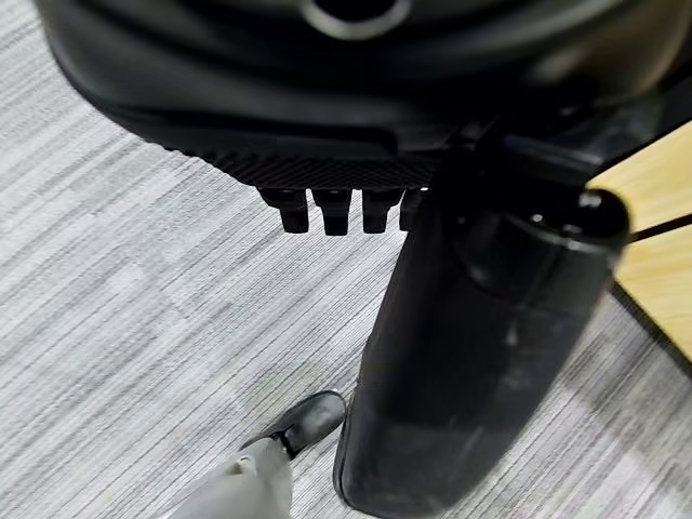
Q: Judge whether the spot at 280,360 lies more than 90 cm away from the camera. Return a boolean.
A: false
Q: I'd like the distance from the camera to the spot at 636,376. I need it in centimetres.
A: Its depth is about 62.8 cm.
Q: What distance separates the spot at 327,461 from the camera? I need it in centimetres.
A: That's 54.9 cm.
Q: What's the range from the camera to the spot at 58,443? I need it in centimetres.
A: Roughly 52.0 cm from the viewpoint.
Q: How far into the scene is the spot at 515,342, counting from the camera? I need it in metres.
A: Its depth is about 0.052 m.
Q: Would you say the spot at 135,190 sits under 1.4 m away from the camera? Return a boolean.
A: true
